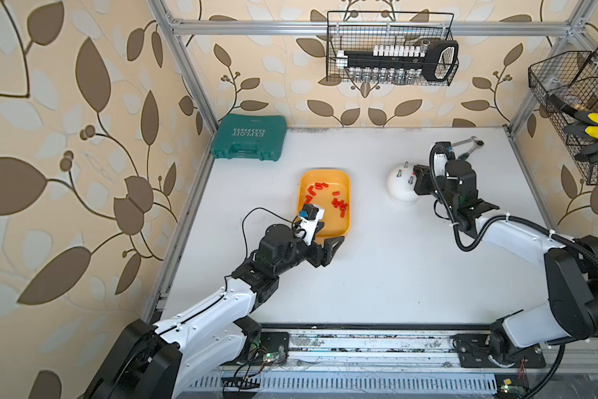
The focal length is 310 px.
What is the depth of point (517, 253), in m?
0.56
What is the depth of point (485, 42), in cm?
98.8
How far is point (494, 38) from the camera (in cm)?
98.1
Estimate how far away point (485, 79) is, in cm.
110.1
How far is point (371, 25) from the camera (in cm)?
92.1
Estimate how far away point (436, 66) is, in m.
0.87
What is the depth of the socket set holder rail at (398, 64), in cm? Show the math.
Edges: (397, 45), (399, 82)
Actual size ≈ 10.8 cm
Size in the image = √((399 - 397)² + (82 - 45)²) = 37 px
Depth = focal length × actual size / size in the image = 310 × 10.8 / 37 = 90.5 cm
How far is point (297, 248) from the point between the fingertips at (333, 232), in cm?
13.2
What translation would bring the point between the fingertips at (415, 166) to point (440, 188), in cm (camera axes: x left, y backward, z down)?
-3.3, 13.2, 5.2
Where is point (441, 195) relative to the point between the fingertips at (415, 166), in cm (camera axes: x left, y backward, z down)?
-3.1, 14.6, 6.7
